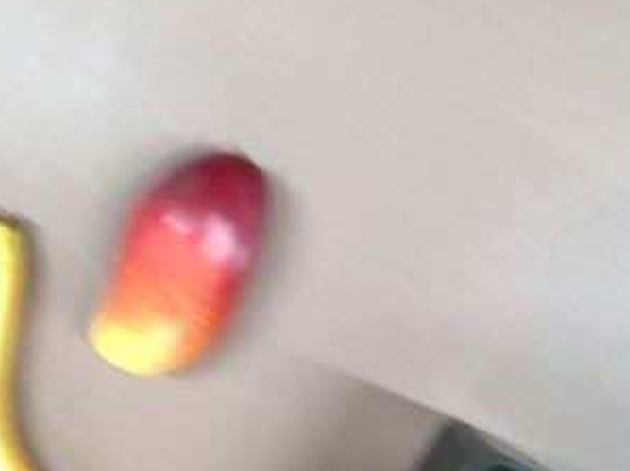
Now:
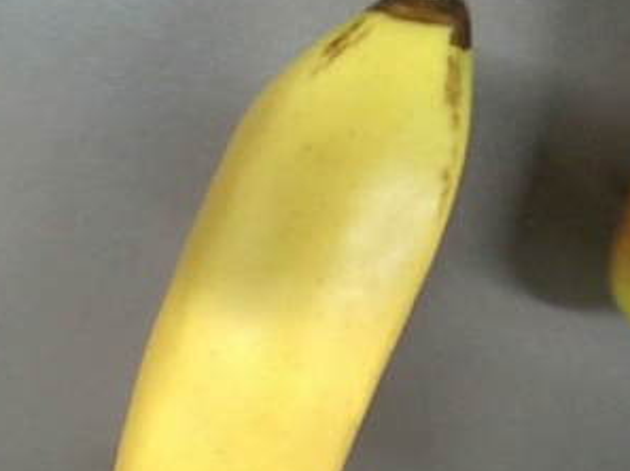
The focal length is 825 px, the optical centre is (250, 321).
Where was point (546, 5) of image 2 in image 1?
[97, 226]
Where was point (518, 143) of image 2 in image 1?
[86, 278]
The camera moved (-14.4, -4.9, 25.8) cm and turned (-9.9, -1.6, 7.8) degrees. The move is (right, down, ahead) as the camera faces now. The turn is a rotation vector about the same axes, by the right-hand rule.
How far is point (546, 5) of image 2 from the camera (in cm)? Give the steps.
Same point in image 1: (97, 226)
Lens distortion: small
Corrected for the turn = (97, 226) rotated by (9.9, 1.6, -7.8) degrees = (94, 100)
Shift in x = 94 - 546 = -452 px
Pixels from centre = 94 - 250 = -156 px
Depth = (focal length × move right - pixels from centre × move ahead) / shift = (825 × (-14.4) - (-156) × 25.8) / (-452) = (-11880 - (-4024.8)) / (-452) = -7855.2 / (-452) = 17.4 cm
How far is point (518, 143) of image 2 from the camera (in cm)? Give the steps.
Same point in image 1: (86, 278)
Lens distortion: small
Corrected for the turn = (86, 278) rotated by (9.9, 1.6, -7.8) degrees = (92, 155)
Shift in x = 92 - 518 = -426 px
Pixels from centre = 92 - 250 = -158 px
Depth = (focal length × move right - pixels from centre × move ahead) / shift = (825 × (-14.4) - (-158) × 25.8) / (-426) = (-11880 - (-4076.4)) / (-426) = -7803.6 / (-426) = 18.3 cm
